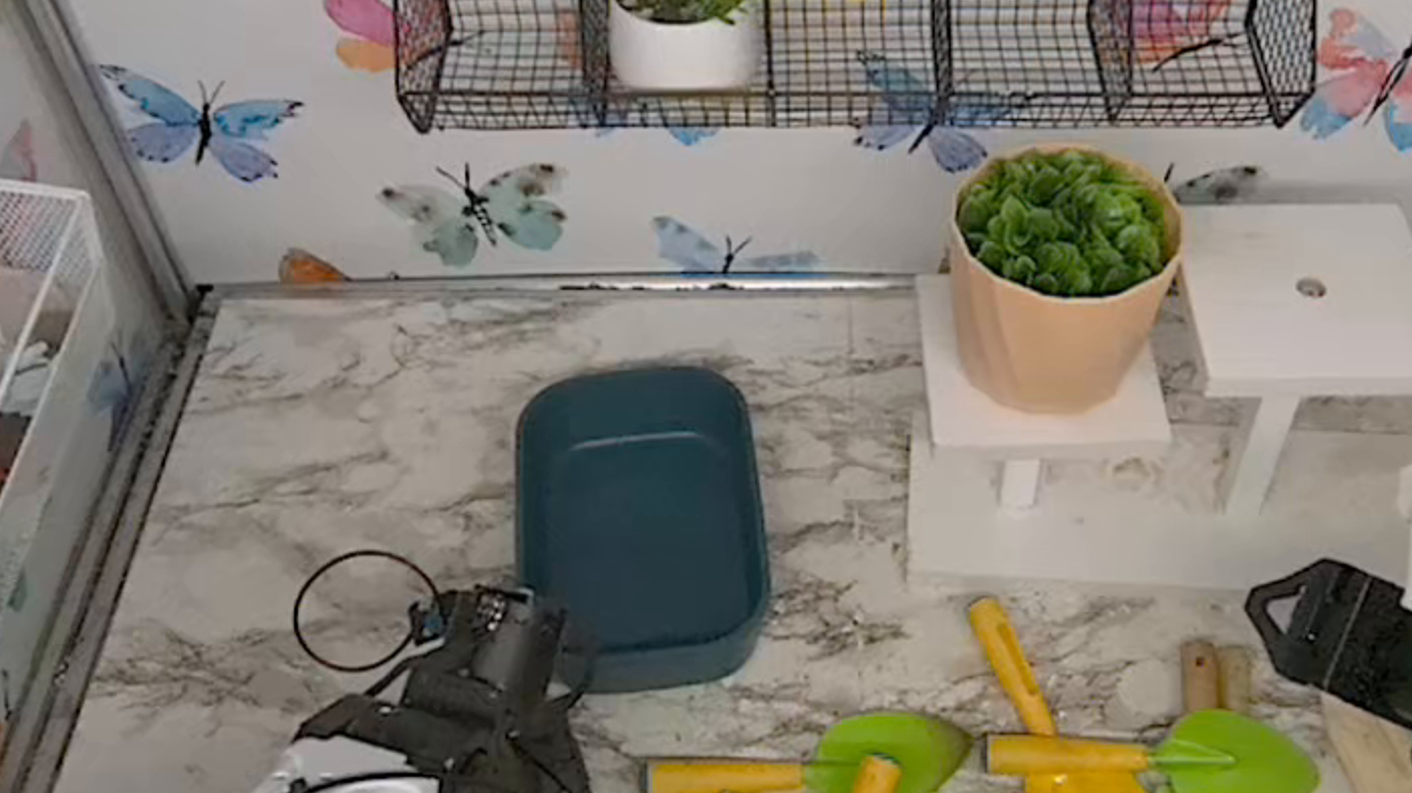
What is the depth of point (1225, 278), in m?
0.923
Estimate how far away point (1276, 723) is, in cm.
99.4
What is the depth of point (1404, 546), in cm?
79.5
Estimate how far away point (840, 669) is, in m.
1.015
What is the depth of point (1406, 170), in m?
1.176
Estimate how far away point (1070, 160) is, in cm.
89.7
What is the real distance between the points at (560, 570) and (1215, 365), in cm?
46.6
